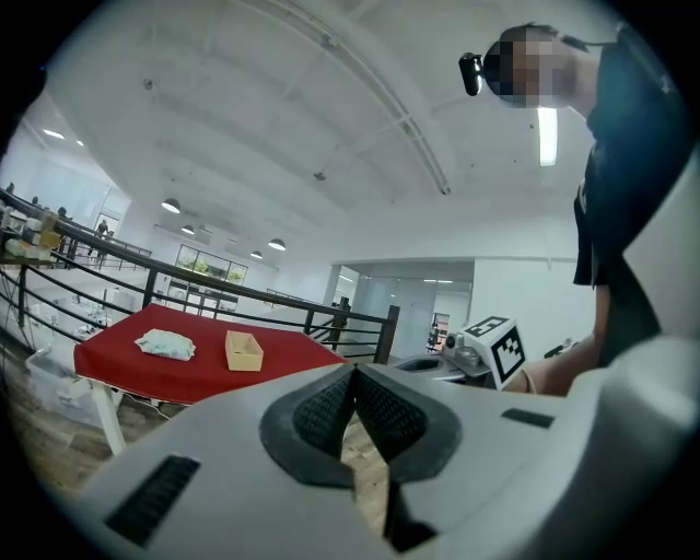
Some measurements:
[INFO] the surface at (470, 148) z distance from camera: 1.69 m
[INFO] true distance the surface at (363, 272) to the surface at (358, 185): 2.94 m
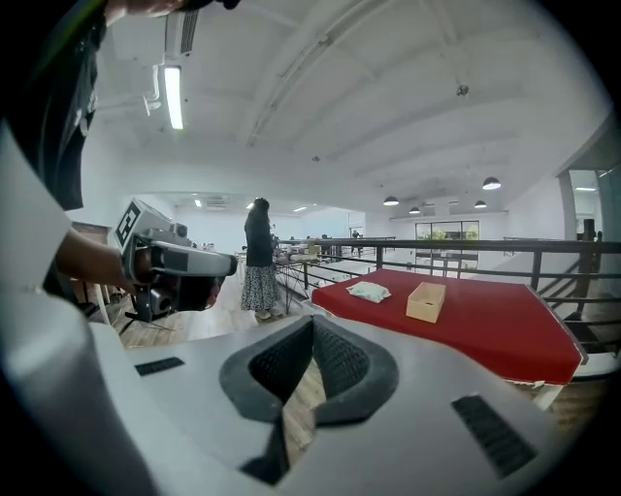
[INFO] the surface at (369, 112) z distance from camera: 2.48 m
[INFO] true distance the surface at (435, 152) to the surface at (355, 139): 2.59 m
